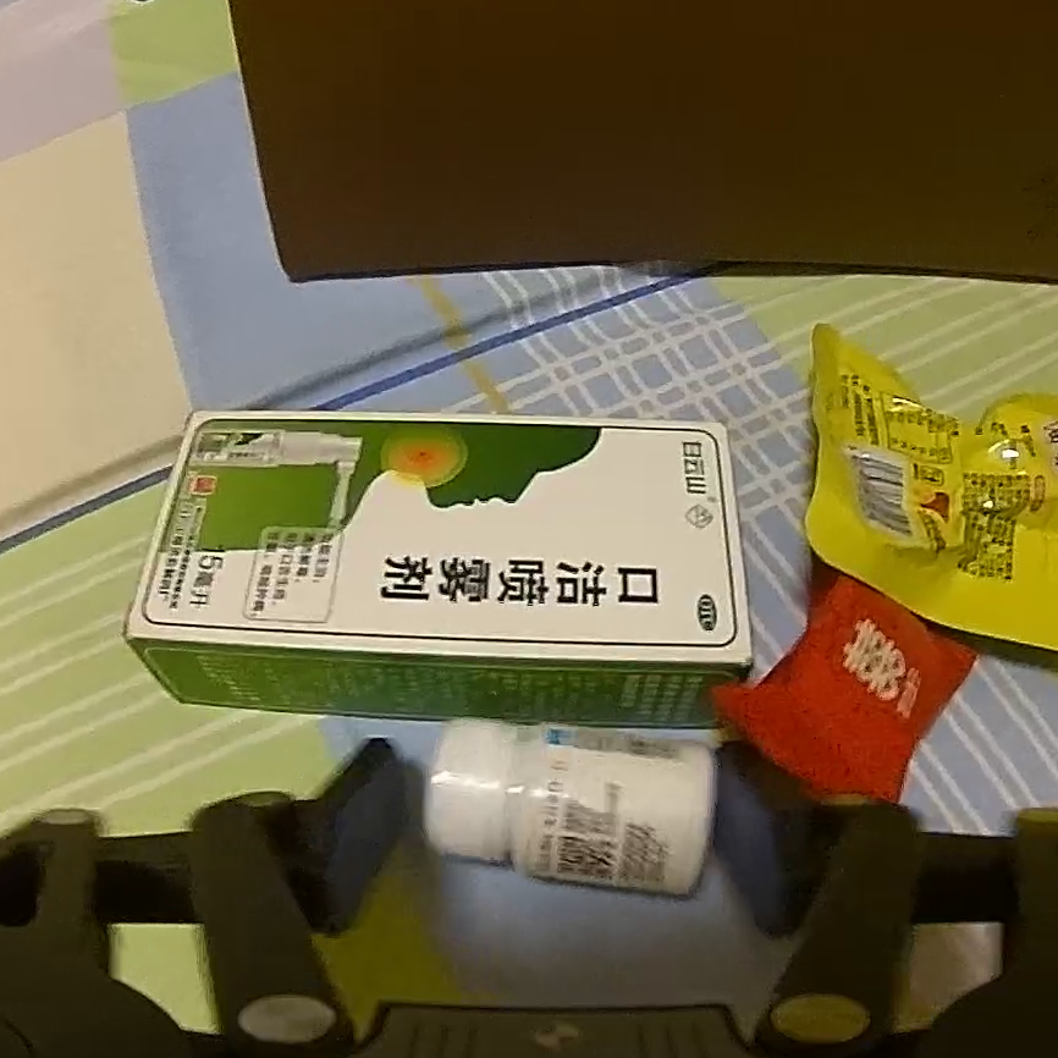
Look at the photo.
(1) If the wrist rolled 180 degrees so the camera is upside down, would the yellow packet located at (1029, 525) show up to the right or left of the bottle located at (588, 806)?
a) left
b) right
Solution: a
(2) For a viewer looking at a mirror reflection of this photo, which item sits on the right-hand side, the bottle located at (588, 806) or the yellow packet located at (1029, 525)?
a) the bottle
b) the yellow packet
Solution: a
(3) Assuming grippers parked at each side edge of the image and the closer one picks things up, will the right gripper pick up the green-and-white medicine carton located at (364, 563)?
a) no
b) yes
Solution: a
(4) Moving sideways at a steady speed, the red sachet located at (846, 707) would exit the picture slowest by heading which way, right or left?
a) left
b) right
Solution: a
